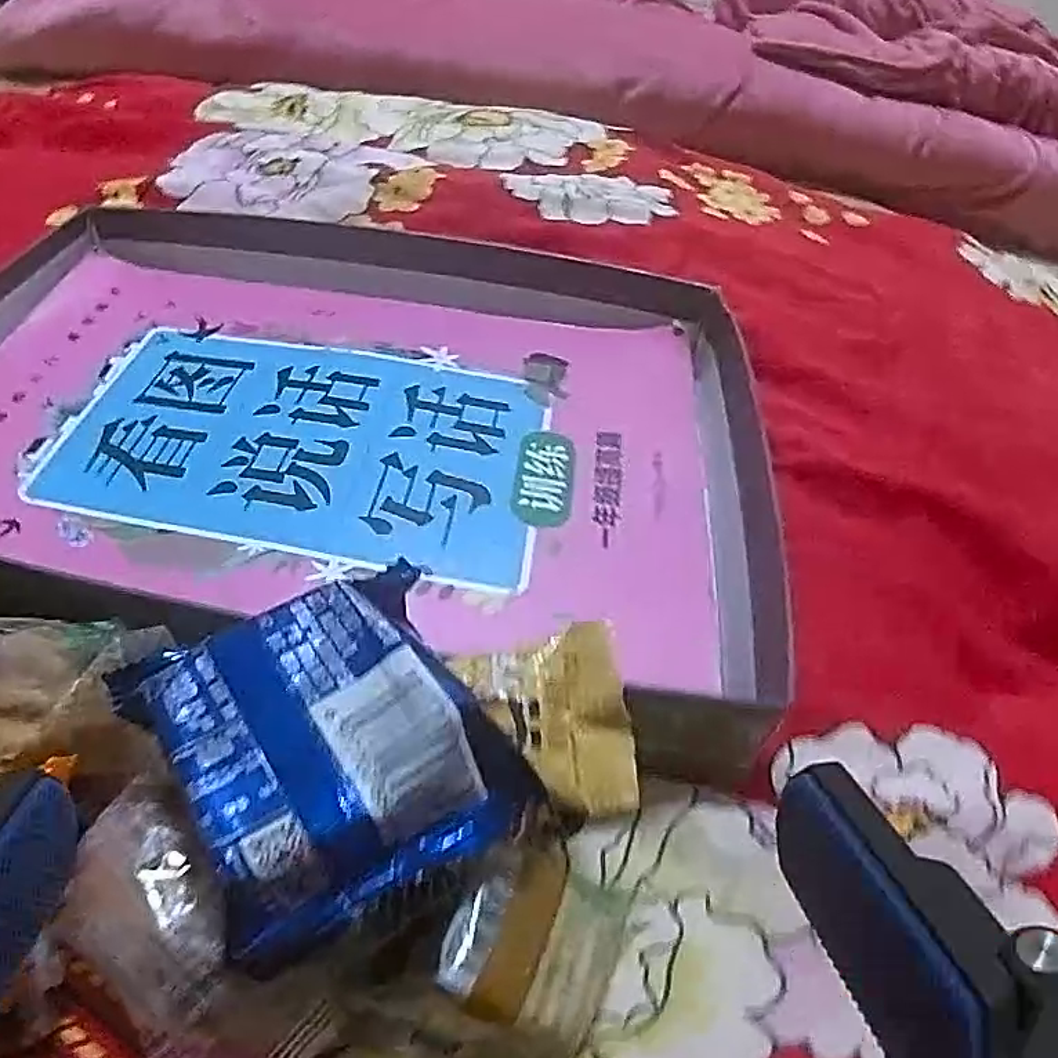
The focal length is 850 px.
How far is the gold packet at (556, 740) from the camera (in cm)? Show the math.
Real size ≈ 3.6 cm
Edge pixels: (528, 647), (578, 814)
Size in pixels = √((578 − 528)² + (814 − 647)²) = 174 px
Depth = focal length × real size / size in pixels = 850 × 3.6 / 174 = 17.6 cm
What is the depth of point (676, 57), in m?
0.636
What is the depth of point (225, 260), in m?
0.376
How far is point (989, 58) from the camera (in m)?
0.632
